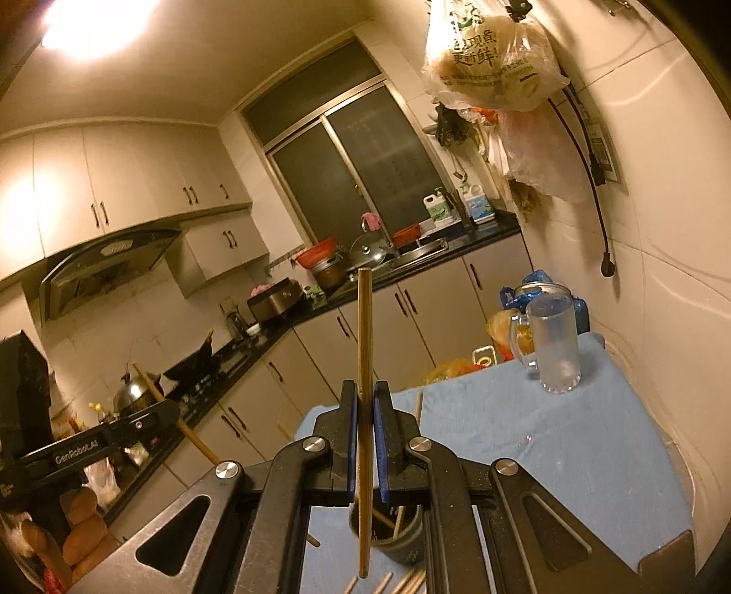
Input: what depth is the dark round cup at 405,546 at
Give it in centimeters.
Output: roughly 22.2 cm
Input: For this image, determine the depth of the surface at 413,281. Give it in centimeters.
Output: roughly 142.3 cm
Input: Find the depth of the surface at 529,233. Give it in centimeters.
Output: roughly 104.7 cm
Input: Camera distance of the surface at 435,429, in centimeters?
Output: roughly 46.0 cm
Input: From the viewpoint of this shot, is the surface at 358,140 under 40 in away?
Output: no
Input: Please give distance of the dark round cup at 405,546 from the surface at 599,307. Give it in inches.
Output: roughly 29.7 in
